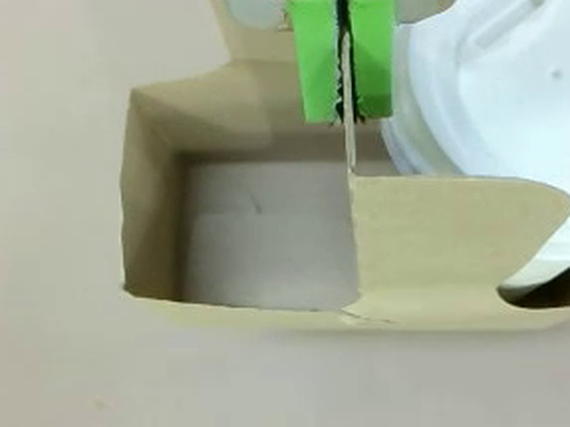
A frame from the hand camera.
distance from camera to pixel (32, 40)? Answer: 54.7 cm.
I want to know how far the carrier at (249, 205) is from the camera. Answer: The depth is 47.7 cm.
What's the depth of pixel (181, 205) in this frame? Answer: Its depth is about 48.8 cm.
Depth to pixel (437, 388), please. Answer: The camera is 42.9 cm from pixel (437, 388).
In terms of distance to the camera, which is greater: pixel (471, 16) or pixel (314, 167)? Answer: Pixel (314, 167).
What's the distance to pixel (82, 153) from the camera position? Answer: 51.8 cm from the camera.
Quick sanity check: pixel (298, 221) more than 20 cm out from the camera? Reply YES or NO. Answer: YES
